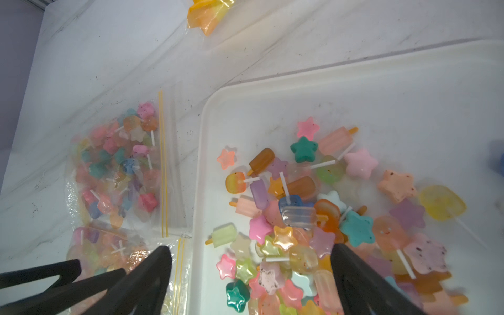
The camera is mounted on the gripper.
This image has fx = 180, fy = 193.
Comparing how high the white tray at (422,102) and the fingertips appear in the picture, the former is higher.
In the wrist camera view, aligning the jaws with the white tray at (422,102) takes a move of 140 mm to the right and 59 mm up.
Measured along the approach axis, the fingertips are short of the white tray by 83 mm.
